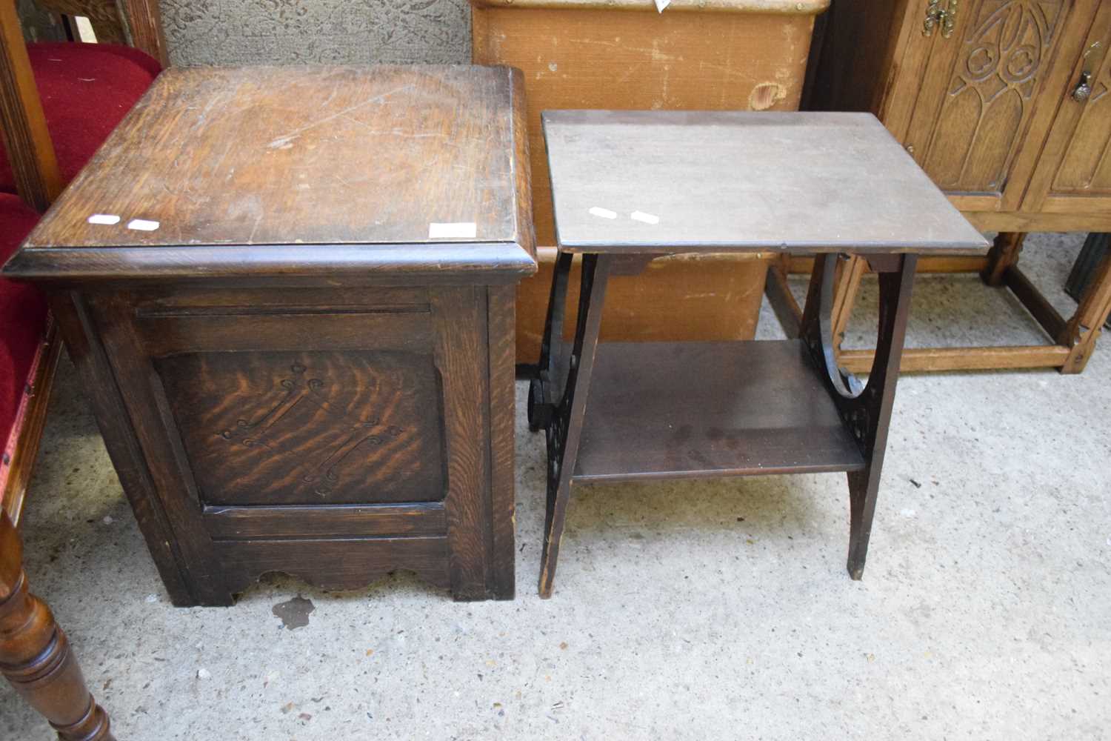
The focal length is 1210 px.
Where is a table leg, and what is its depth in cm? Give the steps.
Pixel: (572, 407)
Edge pixels: (542, 594), (595, 255)
Size in the image = √((595 - 542)² + (594 - 255)²) = 343 px
Physical size ≈ 41.4 cm
Depth = focal length × physical size / size in the image = 1210 × 41.4 / 343 = 146.0 cm
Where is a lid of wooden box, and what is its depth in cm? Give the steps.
Pixel: (302, 177)
Edge pixels: (44, 217), (524, 155)
Size in the image = √((524 - 44)² + (217 - 155)²) = 484 px
Physical size ≈ 51.8 cm
Depth = focal length × physical size / size in the image = 1210 × 51.8 / 484 = 129.5 cm
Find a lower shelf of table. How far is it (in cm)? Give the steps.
Pixel: (710, 413)
Edge pixels: (588, 411), (839, 418)
Size in the image = √((839 - 588)² + (418 - 411)²) = 251 px
Physical size ≈ 33.0 cm
Depth = focal length × physical size / size in the image = 1210 × 33.0 / 251 = 159.1 cm
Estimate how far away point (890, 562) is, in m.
1.651
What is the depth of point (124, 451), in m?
1.355
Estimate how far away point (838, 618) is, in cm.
157.0
